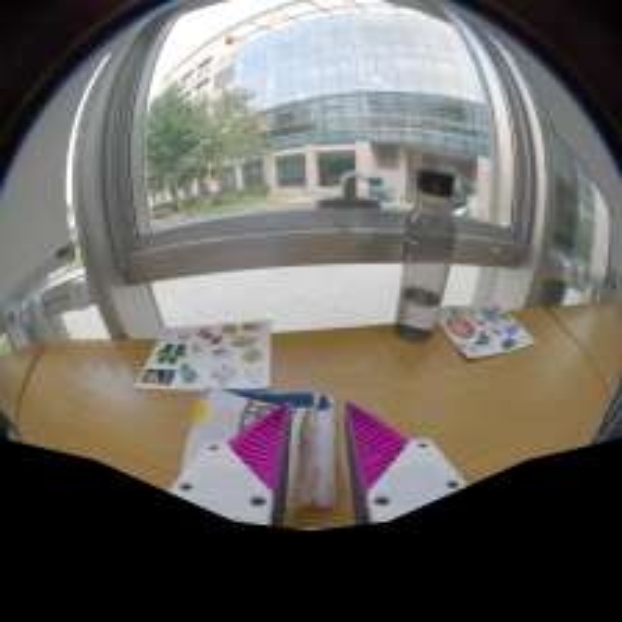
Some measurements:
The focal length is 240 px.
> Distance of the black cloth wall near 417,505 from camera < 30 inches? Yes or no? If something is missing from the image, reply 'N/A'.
N/A
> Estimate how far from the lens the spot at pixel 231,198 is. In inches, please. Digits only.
19
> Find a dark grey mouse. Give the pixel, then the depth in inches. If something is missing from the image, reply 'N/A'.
N/A
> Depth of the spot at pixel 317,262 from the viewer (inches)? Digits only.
21
